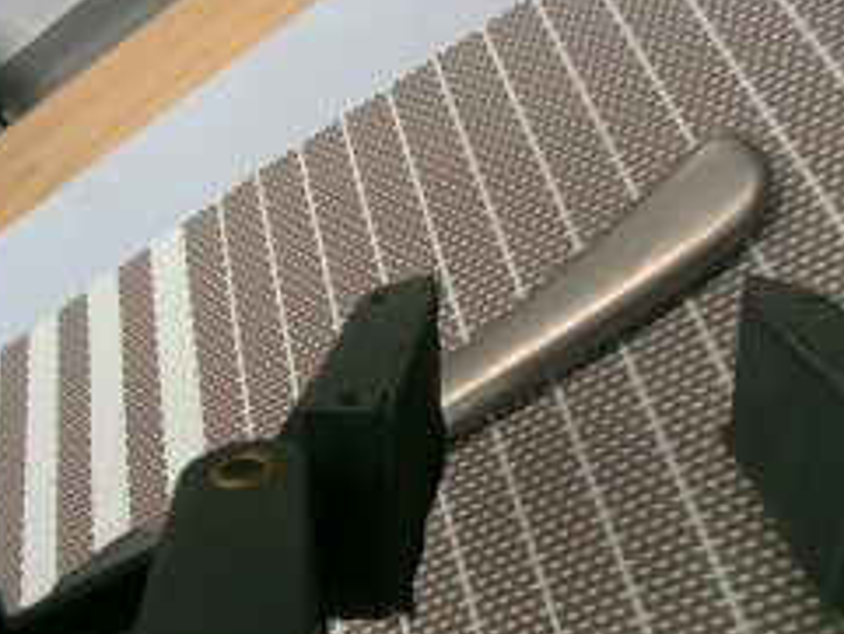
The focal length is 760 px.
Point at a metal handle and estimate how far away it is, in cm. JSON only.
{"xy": [698, 215], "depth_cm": 12.1}
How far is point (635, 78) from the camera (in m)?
0.144
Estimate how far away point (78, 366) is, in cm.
18.7
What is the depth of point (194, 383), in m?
0.167
